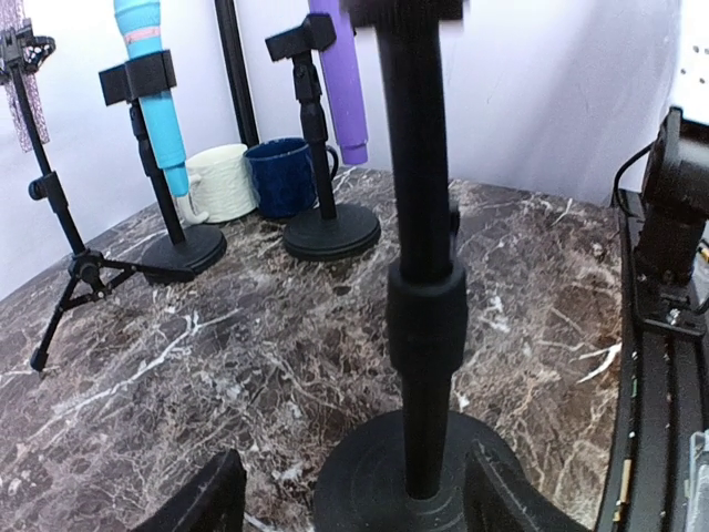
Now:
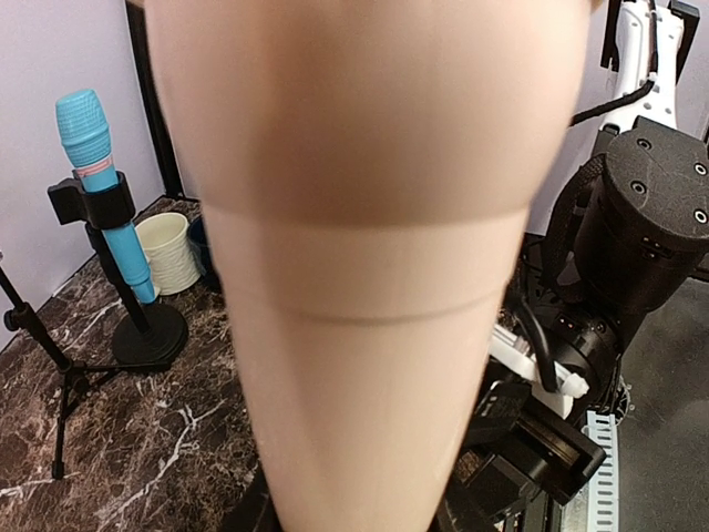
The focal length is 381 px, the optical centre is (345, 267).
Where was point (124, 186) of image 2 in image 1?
[167, 57]
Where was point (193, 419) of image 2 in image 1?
[196, 325]
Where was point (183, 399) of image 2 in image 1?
[194, 306]
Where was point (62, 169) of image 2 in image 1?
hidden
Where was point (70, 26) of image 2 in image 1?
out of view
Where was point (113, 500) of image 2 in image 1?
[76, 396]
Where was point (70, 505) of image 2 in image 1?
[34, 397]
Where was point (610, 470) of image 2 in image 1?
out of view
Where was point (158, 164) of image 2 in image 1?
[239, 130]
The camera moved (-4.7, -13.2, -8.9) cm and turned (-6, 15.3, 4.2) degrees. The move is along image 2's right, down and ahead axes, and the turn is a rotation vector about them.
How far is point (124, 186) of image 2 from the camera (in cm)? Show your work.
Same point in image 1: (167, 57)
Lens distortion: too large to triangulate
Depth ≈ 29.7 cm
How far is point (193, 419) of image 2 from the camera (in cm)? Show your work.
Same point in image 1: (196, 325)
Lens distortion: too large to triangulate
Depth ≈ 36.9 cm
